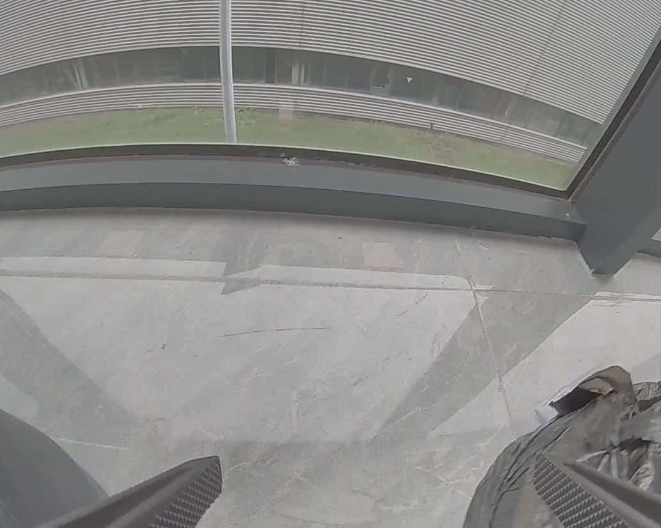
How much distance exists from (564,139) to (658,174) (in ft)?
0.55

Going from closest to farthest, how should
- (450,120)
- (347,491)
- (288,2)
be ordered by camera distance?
1. (347,491)
2. (288,2)
3. (450,120)

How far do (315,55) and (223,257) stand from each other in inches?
11.35

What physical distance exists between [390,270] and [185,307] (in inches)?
10.15

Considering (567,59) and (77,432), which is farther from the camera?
(567,59)

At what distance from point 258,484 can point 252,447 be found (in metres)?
0.03

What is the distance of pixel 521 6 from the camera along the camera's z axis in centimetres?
32.9

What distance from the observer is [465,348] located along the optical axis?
14.32 inches

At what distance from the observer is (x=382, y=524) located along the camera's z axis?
236mm

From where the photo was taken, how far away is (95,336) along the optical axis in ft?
1.09

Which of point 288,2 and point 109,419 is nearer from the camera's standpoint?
point 109,419

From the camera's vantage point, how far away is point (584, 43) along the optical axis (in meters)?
0.35

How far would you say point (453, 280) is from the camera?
0.43 m

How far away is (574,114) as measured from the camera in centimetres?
43.3

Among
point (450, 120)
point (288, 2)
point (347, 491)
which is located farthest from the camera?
point (450, 120)

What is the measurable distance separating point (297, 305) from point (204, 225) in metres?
0.19

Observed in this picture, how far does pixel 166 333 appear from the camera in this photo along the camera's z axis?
344 millimetres

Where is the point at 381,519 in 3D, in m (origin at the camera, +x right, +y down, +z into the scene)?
(0.040, 0.224, 0.239)

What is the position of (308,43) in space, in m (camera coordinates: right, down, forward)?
(-0.035, -0.284, 0.389)

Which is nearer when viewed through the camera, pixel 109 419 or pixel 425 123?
pixel 109 419

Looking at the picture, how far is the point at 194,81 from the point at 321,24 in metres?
0.19

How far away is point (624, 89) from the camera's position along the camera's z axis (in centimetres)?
38.2

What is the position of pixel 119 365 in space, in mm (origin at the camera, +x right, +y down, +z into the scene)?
(-226, 102, 313)
